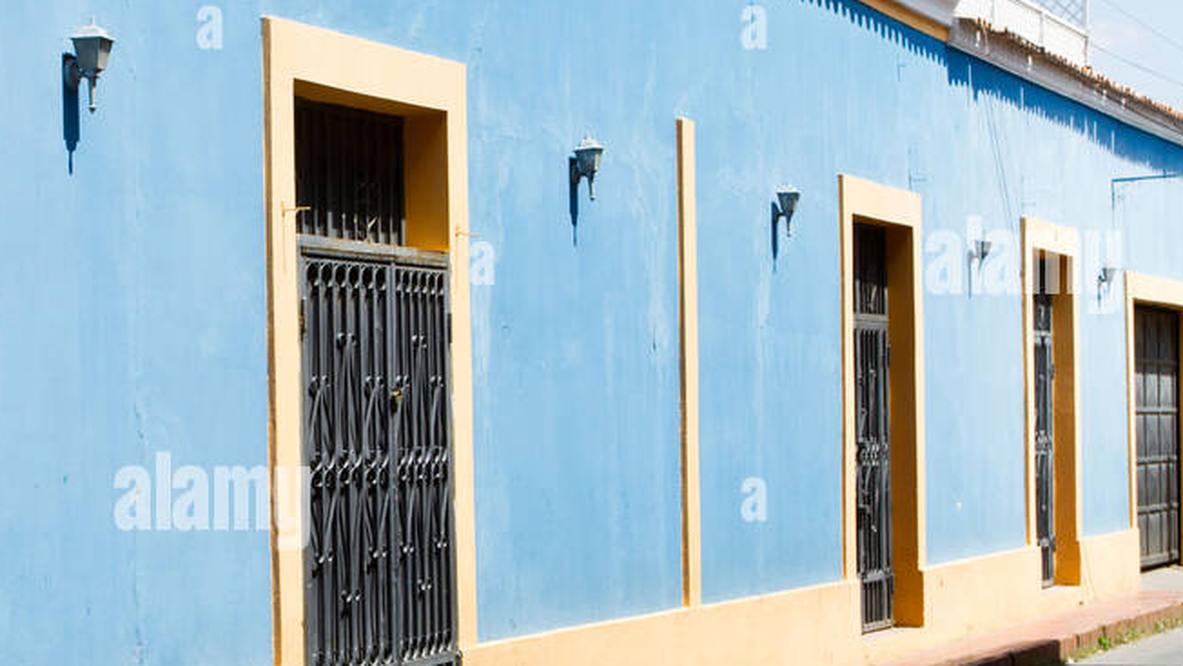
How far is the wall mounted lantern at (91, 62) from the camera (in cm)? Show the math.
Edge pixels: (105, 30), (87, 108)
True size ≈ 29.1 cm
Size in pixels = sqrt((105 - 87)^2 + (108 - 30)^2) = 80 px
Focal length ≈ 2570 px
Depth = focal length * true size / size in pixels = 2570 * 29.1 / 80 = 934.8 cm
